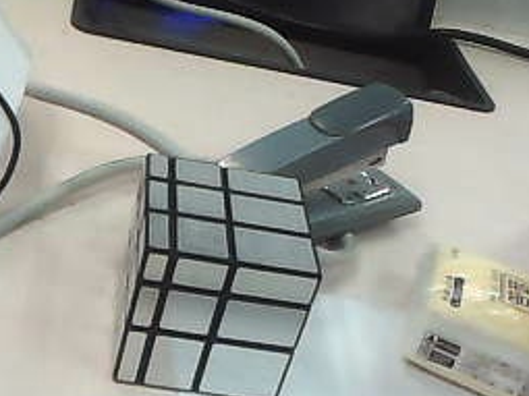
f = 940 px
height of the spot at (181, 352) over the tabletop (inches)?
Roughly 0.7 in.
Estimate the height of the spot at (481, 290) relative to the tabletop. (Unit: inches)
Roughly 1.2 in.
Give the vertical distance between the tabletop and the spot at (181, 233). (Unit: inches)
Roughly 2.3 in.
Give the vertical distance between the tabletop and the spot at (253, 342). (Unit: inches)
Roughly 1.0 in.
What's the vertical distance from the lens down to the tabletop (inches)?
Roughly 9.1 in.
